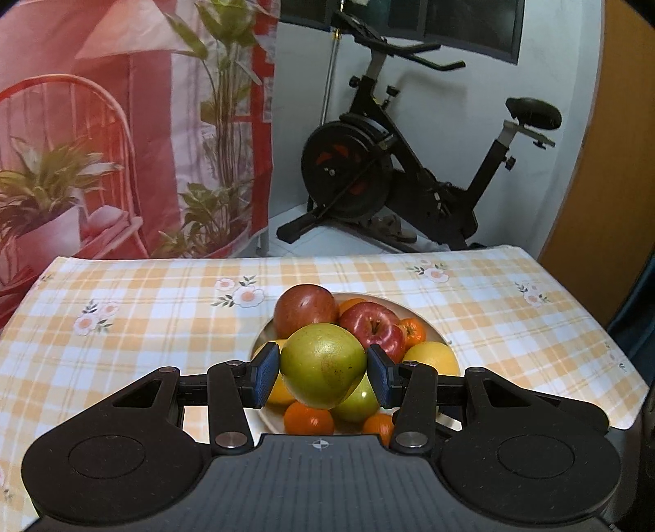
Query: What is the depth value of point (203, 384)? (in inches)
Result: 3.8 in, roughly.
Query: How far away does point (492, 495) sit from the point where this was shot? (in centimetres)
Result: About 3.9 cm from the camera.
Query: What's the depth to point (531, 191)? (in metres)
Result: About 1.059 m from the camera.
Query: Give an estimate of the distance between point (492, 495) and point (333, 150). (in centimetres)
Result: They're about 136.9 cm apart.
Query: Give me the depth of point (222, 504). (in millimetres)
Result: Maybe 41 mm.
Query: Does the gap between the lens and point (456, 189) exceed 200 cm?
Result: no
